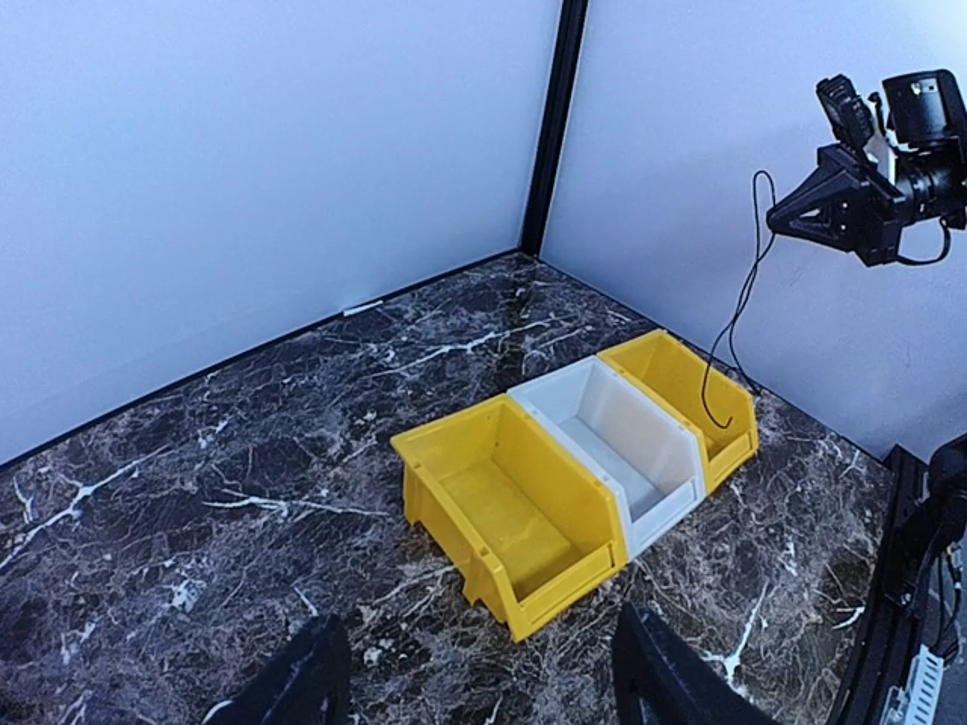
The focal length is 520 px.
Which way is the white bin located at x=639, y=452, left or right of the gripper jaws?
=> Pretty sure it's right.
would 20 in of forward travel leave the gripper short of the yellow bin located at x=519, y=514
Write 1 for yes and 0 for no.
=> 0
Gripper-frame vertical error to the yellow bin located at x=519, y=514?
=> Shift 22.0 cm down.
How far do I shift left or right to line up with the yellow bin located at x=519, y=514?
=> About 3.9 cm right.
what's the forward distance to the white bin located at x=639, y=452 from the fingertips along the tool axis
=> Approx. 36.1 cm.
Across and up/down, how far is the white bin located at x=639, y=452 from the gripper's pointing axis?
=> Move the gripper 16.6 cm right and 19.7 cm down.
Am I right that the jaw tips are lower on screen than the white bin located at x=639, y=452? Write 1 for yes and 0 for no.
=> 1.
